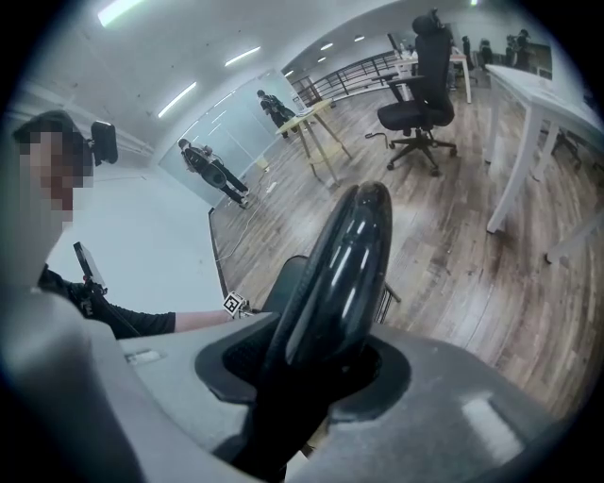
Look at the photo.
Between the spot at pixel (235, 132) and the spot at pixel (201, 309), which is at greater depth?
The spot at pixel (235, 132).
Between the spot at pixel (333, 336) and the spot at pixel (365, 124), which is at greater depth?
The spot at pixel (365, 124).
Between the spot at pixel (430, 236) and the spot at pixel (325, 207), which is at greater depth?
The spot at pixel (325, 207).
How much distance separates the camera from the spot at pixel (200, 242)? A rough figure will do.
Around 2.0 meters.
